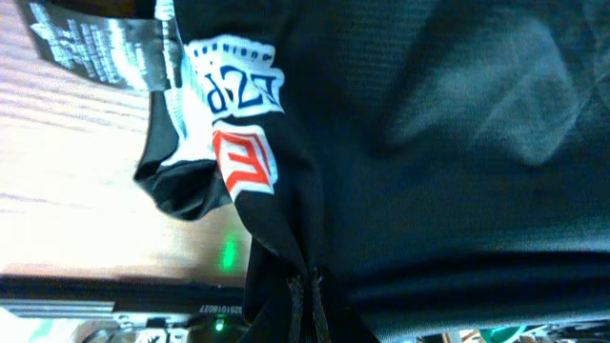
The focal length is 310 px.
1. farther from camera: the spot at (38, 320) or the spot at (367, 127)?
spot at (38, 320)
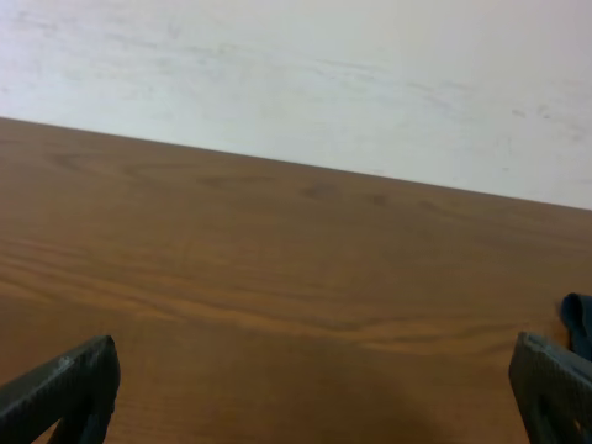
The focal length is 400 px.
2. farther from camera: the spot at (183, 158) or the spot at (141, 418)?
spot at (183, 158)
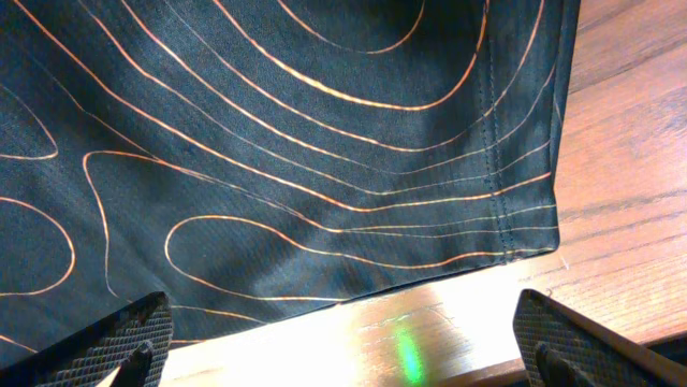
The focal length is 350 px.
3. farther from camera: the spot at (104, 240) or the spot at (269, 339)?
spot at (269, 339)
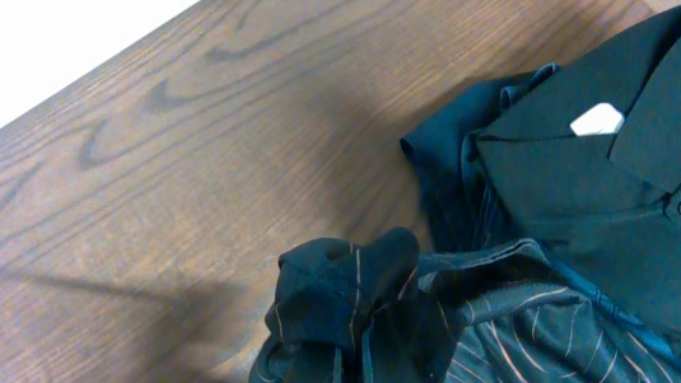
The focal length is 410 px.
4. farther from camera: the spot at (176, 4) or the spot at (119, 311)?
spot at (176, 4)
